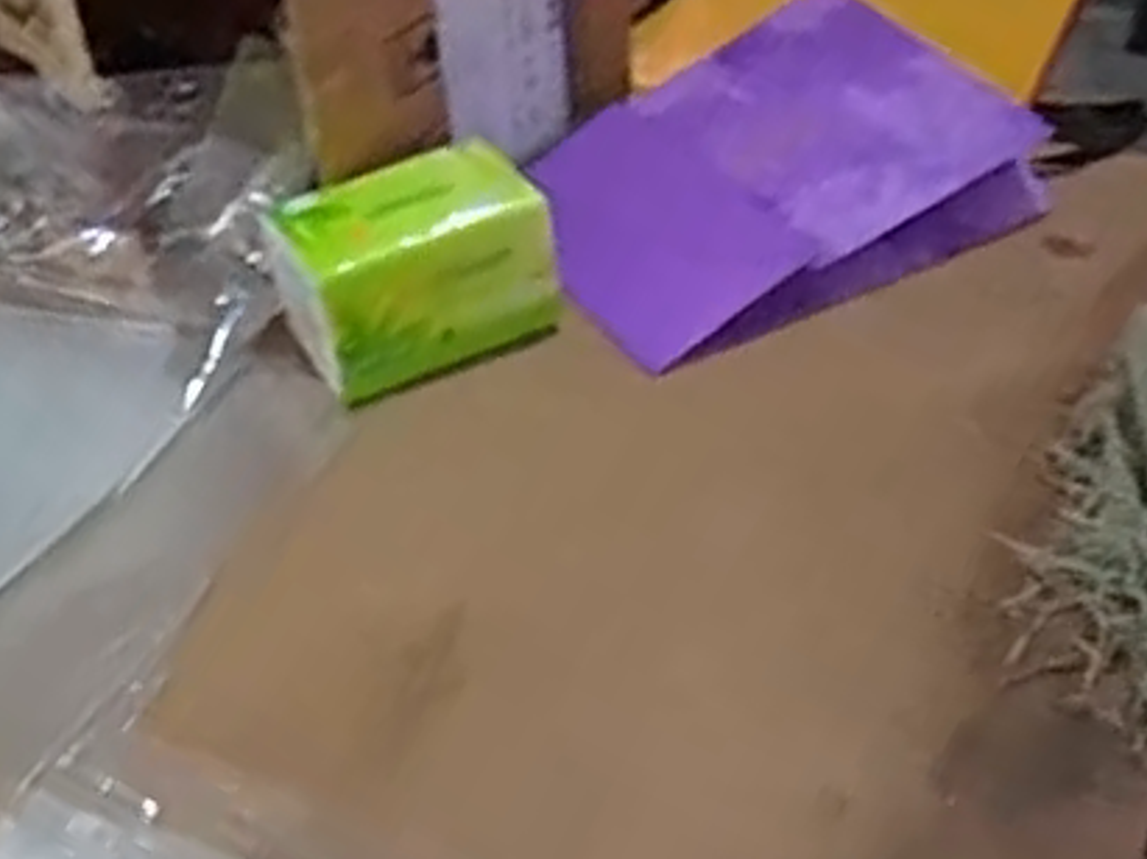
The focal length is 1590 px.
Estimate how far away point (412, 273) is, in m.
0.82
